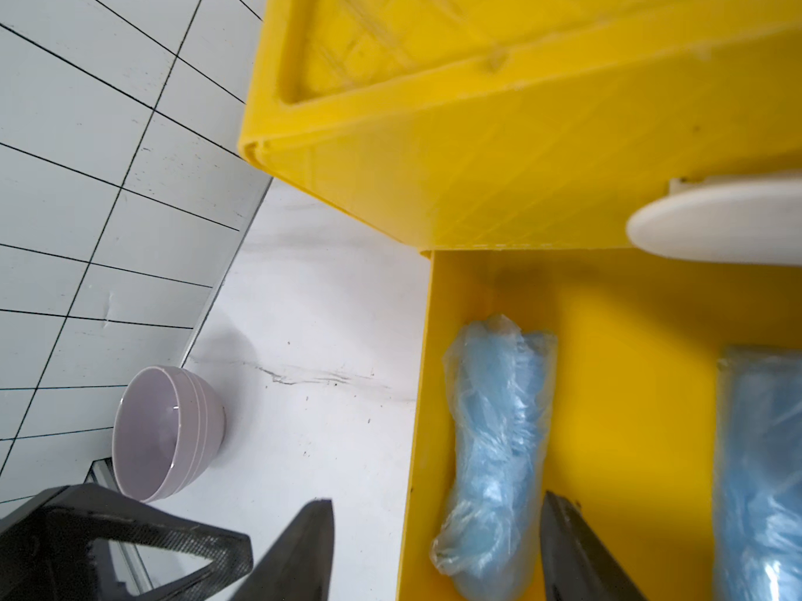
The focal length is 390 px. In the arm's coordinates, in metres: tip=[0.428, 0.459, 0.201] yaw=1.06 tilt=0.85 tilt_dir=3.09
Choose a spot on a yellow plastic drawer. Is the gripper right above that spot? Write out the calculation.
Yellow plastic drawer: at (642, 315)
Where the gripper would land: (519, 480)
Offset right in the picture: about 0.051 m
Offset up in the picture: about 0.063 m
Picture right, in the arm's axes = (cos(yaw), sin(yaw)) = (cos(1.06), sin(1.06)) = (0.489, 0.872)
Picture up, in the arm's axes = (-sin(yaw), cos(yaw)) = (-0.872, 0.489)
Move = offset right * picture right + offset up * picture up = 0.051 * (0.489, 0.872) + 0.063 * (-0.872, 0.489) = (-0.030, 0.075) m
Target = tip + move = (0.428, 0.459) + (-0.030, 0.075) = (0.398, 0.534) m
Length of the move = sqrt((-0.030)^2 + 0.075^2) = 0.081 m
Lined up (within 0.02 m)? 0.081 >= 0.02, so no
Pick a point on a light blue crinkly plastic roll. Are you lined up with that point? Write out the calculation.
Light blue crinkly plastic roll: at (498, 361)
Where the gripper would land: (519, 480)
Offset right in the picture: about -0.003 m
Offset up in the picture: about 0.043 m
Picture right, in the arm's axes = (cos(yaw), sin(yaw)) = (cos(1.06), sin(1.06)) = (0.489, 0.872)
Picture up, in the arm's axes = (-sin(yaw), cos(yaw)) = (-0.872, 0.489)
Move = offset right * picture right + offset up * picture up = -0.003 * (0.489, 0.872) + 0.043 * (-0.872, 0.489) = (-0.039, 0.018) m
Target = tip + move = (0.428, 0.459) + (-0.039, 0.018) = (0.389, 0.477) m
Length of the move = sqrt((-0.039)^2 + 0.018^2) = 0.043 m
Lined up (within 0.02 m)? 0.043 >= 0.02, so no
